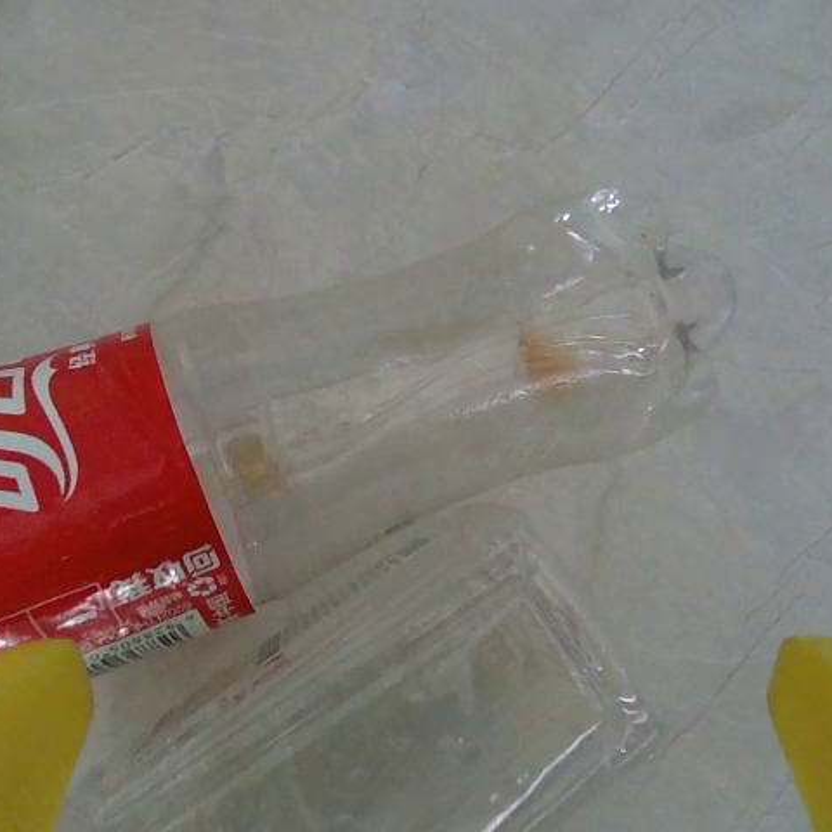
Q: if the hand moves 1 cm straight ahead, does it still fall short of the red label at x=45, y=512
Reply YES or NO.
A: YES.
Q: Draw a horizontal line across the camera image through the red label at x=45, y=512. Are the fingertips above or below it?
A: In the camera image, the fingertips are below the red label at x=45, y=512.
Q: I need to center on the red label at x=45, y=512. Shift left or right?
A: Left, that's it.
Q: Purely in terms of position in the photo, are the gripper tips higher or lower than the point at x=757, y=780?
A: In the photo, the gripper tips appear higher than the point at x=757, y=780.
